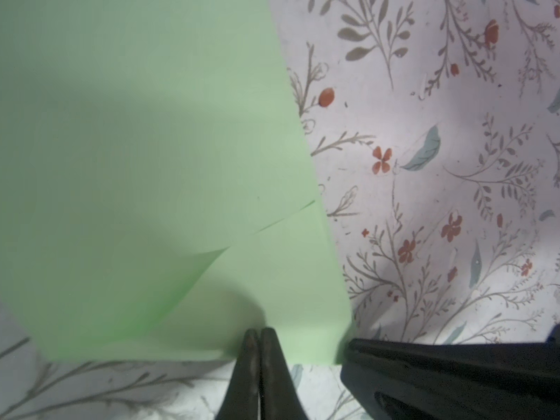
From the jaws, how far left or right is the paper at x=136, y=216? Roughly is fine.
4 cm to the left
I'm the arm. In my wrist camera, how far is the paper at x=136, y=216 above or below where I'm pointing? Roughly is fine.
5 cm up
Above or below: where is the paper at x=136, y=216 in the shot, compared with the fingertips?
above
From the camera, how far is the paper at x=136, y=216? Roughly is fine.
7 cm
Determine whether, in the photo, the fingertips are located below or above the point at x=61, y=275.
below
